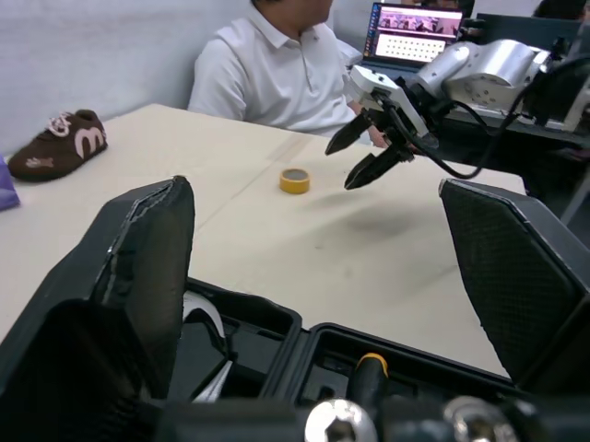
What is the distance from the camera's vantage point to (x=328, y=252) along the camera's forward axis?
435mm

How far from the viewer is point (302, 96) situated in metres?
0.953

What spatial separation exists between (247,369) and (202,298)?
2.98 inches

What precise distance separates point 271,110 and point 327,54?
0.751 ft

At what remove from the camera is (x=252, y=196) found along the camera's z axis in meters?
0.543

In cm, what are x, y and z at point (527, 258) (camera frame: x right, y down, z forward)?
(4.2, 0.7, 6.4)

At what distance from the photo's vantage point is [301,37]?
0.931 metres

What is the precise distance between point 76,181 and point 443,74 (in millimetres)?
527

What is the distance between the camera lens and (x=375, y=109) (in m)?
0.408

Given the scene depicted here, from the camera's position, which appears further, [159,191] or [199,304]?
[199,304]

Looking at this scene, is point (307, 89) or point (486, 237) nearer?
point (486, 237)

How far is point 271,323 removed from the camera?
0.300 metres

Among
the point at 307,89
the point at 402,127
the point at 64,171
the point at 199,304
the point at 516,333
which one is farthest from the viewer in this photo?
the point at 307,89

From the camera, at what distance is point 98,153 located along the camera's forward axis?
2.018ft

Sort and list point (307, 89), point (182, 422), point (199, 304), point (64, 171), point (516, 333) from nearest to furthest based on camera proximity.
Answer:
point (182, 422) → point (516, 333) → point (199, 304) → point (64, 171) → point (307, 89)

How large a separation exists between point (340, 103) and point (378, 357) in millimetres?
849

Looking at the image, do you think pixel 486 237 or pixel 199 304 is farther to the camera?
pixel 199 304

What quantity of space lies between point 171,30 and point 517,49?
71.2 cm

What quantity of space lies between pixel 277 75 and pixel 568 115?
0.703 metres

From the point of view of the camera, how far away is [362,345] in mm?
275

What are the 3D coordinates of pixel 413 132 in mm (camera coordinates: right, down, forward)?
(134, -99, 405)

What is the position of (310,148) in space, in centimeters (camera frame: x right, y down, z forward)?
(3.3, -14.7, 74.2)

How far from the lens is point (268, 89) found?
917 millimetres
